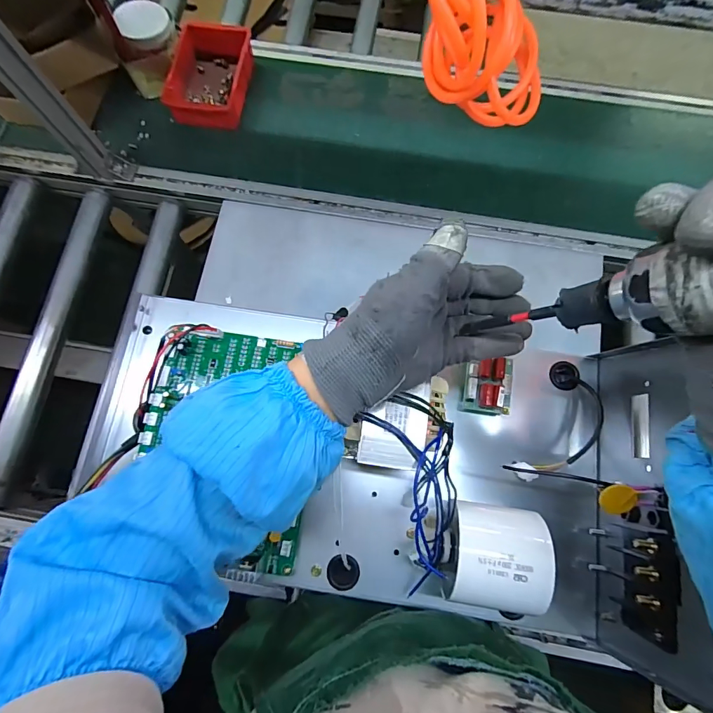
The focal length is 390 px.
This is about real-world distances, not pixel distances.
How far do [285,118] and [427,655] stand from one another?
0.86 m

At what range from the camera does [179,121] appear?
75.6 centimetres

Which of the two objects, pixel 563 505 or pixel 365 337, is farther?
pixel 563 505

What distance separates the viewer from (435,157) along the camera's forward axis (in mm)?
748

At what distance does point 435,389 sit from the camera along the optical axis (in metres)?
0.34

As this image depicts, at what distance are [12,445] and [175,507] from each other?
0.65m

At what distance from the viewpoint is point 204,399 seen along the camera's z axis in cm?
23.4

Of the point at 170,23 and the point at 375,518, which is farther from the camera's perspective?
the point at 170,23

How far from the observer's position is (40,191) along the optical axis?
782mm

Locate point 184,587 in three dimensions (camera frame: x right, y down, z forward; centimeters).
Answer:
(-10.2, 13.8, 23.4)

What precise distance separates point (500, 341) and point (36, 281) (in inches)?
37.72

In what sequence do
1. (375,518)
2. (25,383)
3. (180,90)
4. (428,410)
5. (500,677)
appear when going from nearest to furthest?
(500,677) → (428,410) → (375,518) → (25,383) → (180,90)

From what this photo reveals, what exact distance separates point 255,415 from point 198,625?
13.7 cm

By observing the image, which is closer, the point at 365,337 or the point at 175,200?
the point at 365,337

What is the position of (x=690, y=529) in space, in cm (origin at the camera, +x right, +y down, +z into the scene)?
(16.1, 8.3, 19.0)

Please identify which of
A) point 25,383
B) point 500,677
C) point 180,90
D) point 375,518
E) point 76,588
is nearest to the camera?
point 76,588

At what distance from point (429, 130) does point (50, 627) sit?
85.9cm

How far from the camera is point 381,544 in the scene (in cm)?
37.3

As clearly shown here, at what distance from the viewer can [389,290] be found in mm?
230

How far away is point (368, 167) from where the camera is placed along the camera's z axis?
77.1 centimetres

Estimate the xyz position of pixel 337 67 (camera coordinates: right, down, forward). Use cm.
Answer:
(-3.8, -59.4, 81.1)

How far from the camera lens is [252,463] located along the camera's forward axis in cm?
21.8

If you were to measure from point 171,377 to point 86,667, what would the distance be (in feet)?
0.79
